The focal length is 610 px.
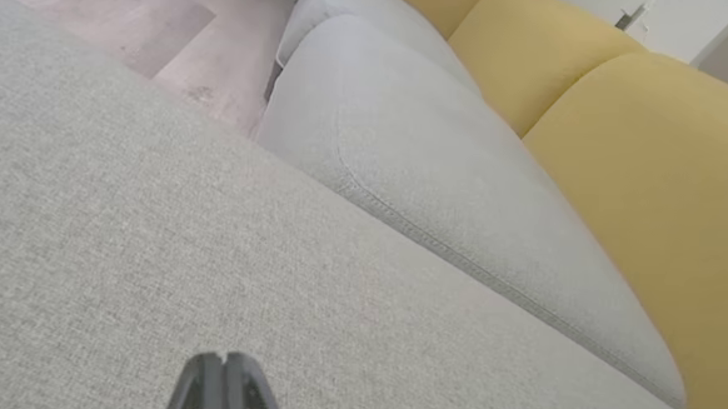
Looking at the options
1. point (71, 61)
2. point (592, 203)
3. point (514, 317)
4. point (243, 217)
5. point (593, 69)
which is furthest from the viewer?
point (593, 69)

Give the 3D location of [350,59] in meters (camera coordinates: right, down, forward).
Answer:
(-0.028, -0.241, 1.111)

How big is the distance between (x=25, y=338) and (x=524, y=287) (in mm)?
605

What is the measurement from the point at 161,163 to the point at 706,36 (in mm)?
1976

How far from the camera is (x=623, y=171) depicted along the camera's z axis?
4.295 feet

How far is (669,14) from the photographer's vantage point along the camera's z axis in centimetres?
218.7

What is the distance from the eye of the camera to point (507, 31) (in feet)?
7.54

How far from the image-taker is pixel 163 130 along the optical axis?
34.0 centimetres

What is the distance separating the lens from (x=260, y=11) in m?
2.84

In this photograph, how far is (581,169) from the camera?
143.1cm

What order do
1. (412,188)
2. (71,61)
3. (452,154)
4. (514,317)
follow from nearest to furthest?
(71,61)
(514,317)
(412,188)
(452,154)

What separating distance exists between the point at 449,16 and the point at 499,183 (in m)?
2.07

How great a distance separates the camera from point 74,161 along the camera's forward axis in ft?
0.83

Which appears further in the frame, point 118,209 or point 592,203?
point 592,203

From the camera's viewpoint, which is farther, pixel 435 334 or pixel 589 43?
pixel 589 43

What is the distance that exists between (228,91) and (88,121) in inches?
58.56

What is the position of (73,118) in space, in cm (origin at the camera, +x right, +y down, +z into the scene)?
(-13.8, -4.4, 28.4)

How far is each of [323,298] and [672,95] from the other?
1253 mm

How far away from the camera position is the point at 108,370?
0.17 m

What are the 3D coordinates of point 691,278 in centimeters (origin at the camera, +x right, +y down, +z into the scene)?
(46.7, 11.4, 99.9)

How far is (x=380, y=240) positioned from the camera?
1.364 ft

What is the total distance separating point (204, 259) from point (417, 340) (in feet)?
0.40

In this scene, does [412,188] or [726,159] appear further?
[726,159]
